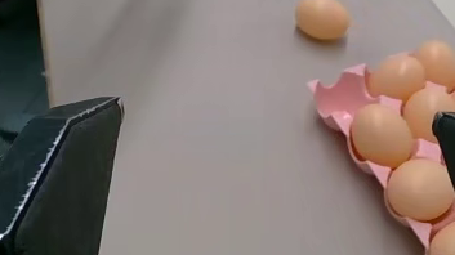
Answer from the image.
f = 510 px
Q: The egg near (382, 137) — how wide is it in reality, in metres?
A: 0.044 metres
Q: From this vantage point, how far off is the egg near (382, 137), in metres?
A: 0.345 metres
